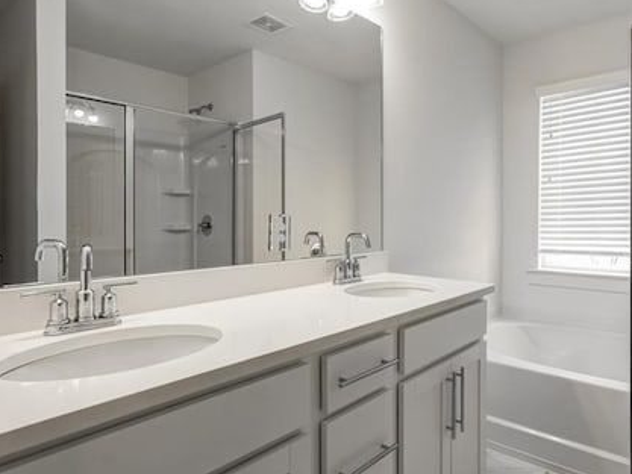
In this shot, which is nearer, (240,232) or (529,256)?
(240,232)

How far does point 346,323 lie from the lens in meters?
1.06

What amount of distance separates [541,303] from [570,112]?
4.18 feet

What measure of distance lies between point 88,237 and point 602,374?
2789 millimetres

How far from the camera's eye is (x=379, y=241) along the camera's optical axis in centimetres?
202

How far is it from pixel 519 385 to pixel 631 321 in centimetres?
58

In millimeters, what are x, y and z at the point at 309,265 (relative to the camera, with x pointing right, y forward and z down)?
(-16, 1725, 109)

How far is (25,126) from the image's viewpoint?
3.53ft

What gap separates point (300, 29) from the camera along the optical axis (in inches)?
66.3

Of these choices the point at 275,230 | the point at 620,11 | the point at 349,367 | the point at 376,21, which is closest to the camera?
the point at 349,367

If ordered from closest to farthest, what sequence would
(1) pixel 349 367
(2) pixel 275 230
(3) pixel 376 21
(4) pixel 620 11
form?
(1) pixel 349 367 → (2) pixel 275 230 → (3) pixel 376 21 → (4) pixel 620 11

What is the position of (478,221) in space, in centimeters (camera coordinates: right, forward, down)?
(106, 275, -10)

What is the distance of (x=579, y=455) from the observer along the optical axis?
184 centimetres

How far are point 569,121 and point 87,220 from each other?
9.11 ft

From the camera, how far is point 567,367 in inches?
103

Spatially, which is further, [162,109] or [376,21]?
[376,21]

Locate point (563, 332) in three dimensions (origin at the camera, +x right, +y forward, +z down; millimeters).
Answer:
(1586, 2684, 609)

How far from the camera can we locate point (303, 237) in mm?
1710

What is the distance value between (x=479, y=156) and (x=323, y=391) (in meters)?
2.24

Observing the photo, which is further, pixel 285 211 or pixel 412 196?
pixel 412 196

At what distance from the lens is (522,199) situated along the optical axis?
2.92 m

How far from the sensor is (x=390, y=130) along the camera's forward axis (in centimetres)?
204

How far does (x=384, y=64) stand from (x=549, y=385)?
1.66 m
